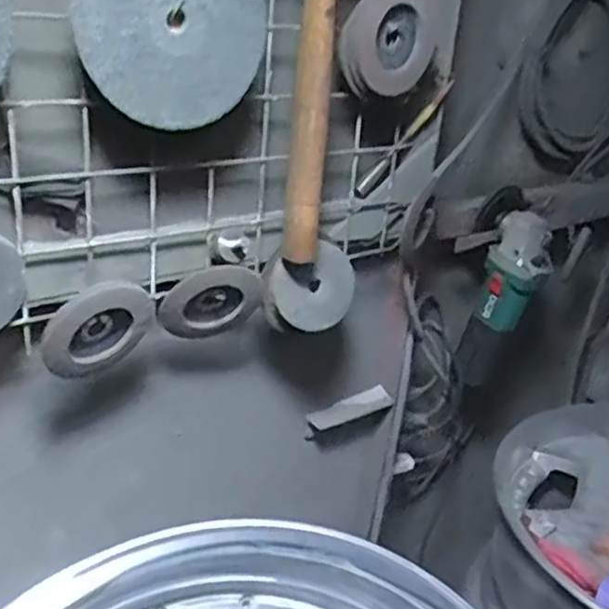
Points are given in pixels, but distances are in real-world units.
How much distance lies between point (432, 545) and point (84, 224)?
0.855m

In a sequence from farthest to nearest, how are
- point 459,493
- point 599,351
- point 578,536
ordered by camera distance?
point 599,351 → point 459,493 → point 578,536

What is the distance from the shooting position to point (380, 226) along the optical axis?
2.501 ft

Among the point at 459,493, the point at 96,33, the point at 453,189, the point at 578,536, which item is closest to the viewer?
the point at 96,33

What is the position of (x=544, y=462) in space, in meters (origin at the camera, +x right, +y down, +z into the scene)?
(0.328, 0.216, 1.004)

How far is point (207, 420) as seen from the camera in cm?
77.3

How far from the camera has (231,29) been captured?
0.539 meters

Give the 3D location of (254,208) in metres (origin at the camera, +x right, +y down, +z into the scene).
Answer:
(-0.045, -0.087, 0.662)

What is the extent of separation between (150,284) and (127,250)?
0.035 m

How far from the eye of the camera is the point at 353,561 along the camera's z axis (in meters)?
0.539

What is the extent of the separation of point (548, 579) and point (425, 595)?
1.047 feet

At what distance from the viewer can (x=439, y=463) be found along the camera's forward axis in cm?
111.3

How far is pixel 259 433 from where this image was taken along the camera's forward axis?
82.9 cm

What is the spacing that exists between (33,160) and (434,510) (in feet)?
2.852

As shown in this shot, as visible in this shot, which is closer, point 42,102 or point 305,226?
point 42,102

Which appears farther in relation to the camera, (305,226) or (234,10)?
(305,226)

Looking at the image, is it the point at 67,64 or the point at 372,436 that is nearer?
the point at 67,64

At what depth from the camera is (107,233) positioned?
0.597m

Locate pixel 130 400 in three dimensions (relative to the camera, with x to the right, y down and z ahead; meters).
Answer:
(-0.169, 0.094, 0.713)

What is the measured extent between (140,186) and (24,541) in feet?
1.192

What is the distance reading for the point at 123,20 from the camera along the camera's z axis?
0.498 m

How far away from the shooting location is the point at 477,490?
1.162 m

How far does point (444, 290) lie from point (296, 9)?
21.01 inches
